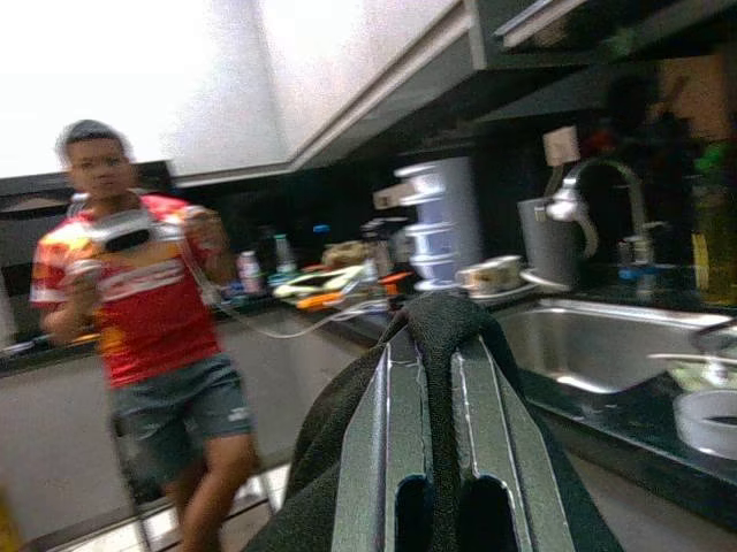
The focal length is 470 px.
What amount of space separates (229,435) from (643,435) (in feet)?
3.205

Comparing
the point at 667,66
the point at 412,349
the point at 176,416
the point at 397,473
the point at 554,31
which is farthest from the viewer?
the point at 176,416

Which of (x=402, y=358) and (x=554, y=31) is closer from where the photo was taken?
(x=402, y=358)

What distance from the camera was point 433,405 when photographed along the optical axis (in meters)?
0.081

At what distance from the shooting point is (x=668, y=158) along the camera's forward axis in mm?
962

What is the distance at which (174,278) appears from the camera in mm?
1217

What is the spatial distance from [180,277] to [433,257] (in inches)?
26.11

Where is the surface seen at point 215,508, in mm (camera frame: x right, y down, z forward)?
(-380, 567, 1135)

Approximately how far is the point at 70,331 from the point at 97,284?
14.1cm

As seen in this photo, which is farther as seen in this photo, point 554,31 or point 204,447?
point 204,447

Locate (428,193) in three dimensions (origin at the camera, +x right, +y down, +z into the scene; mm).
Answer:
(145, -210, 1208)

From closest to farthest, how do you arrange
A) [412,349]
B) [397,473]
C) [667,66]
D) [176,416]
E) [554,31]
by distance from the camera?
[397,473]
[412,349]
[554,31]
[667,66]
[176,416]

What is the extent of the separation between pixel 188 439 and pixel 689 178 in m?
1.297

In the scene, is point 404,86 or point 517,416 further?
point 404,86

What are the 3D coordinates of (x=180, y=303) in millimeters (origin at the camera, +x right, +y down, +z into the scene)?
(-499, 71, 1217)

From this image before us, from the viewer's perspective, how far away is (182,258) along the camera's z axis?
4.052 feet

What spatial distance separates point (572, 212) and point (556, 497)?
3.153ft

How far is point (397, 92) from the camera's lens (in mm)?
1112

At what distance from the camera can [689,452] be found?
1.354 ft

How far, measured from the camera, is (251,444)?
3.923ft

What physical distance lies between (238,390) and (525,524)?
4.160 feet

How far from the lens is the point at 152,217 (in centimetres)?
120.8

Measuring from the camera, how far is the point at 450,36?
2.806ft
